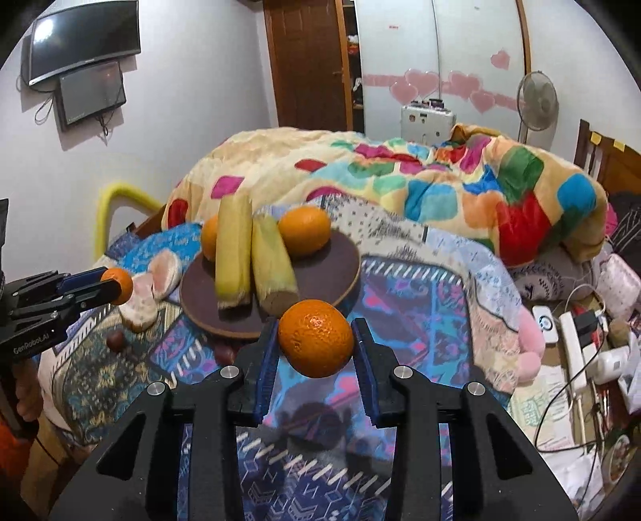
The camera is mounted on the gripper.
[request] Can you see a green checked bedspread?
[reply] No
[request] Point to a plate.
[reply] (332, 276)
[request] The surface at (418, 241) is how far from the camera? No need to be exact. Answer in a sentence.
[reply] The camera's distance to the surface at (418, 241) comes out to 42cm.
[request] Is the surface at (176, 303) in excess of 40cm from the lens?
[reply] No
